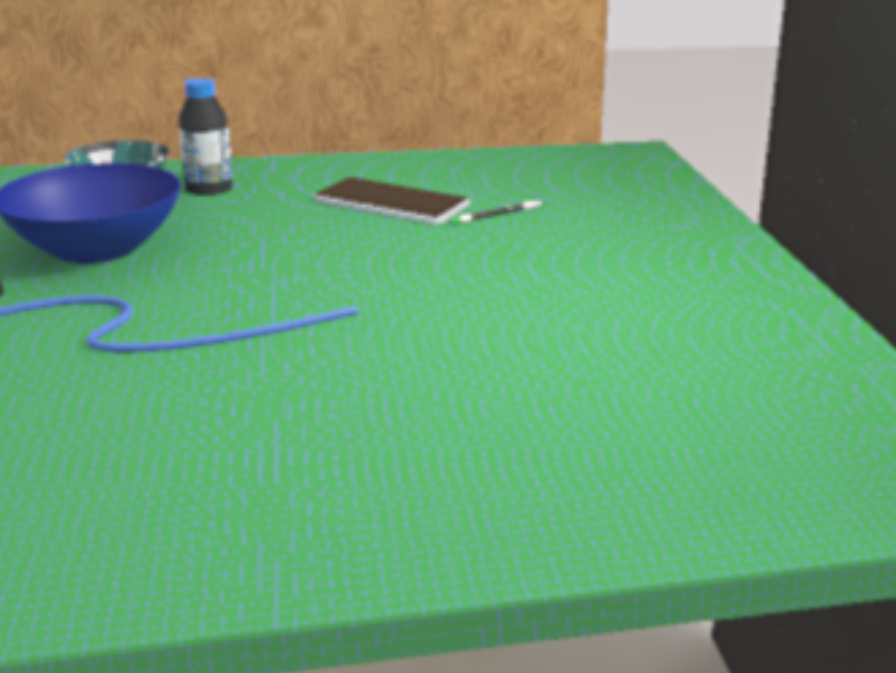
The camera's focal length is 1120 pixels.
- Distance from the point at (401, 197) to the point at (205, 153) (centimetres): 21.1
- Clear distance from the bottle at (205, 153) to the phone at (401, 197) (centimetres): 9.8
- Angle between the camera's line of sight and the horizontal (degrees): 27
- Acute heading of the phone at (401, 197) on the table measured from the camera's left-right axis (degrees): 28
